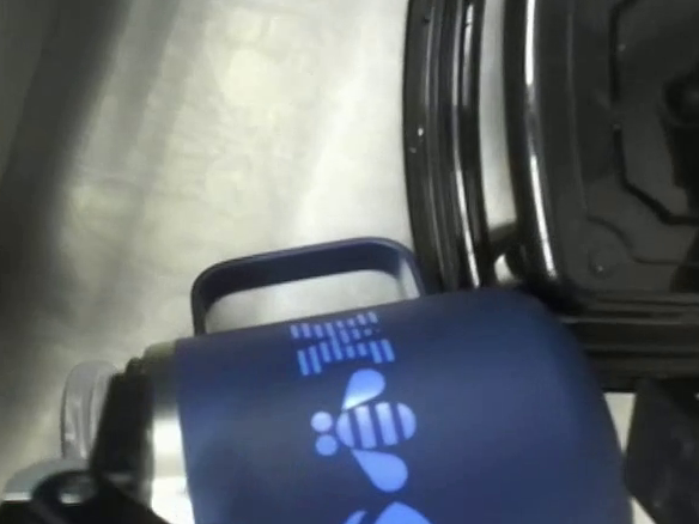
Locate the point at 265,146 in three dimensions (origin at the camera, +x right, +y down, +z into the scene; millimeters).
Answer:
(-26, -35, 271)

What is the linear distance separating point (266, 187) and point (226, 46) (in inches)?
1.80

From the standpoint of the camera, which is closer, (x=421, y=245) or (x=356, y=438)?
(x=356, y=438)

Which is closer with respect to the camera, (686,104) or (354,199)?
(686,104)

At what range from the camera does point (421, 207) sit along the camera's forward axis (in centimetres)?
26.9

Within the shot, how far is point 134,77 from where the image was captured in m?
0.269

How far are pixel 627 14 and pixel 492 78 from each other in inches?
1.41

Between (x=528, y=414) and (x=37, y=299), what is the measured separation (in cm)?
15.2

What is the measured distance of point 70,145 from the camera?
0.871ft

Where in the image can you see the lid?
[81,409]

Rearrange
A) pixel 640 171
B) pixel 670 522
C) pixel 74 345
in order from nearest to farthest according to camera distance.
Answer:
pixel 670 522 → pixel 640 171 → pixel 74 345

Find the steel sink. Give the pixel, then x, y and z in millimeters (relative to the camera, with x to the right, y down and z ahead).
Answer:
[235,81], at (-36, -56, 272)

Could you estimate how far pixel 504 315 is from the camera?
0.206 m

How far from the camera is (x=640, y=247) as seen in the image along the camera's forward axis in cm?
23.2

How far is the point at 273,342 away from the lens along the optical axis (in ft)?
0.663

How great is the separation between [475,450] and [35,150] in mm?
164

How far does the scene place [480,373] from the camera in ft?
0.635

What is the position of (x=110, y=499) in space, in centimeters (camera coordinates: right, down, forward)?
(-3.1, 3.1, 10.9)

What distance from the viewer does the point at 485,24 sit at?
0.253m

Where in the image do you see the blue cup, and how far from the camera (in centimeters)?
(461, 440), 18.6 centimeters
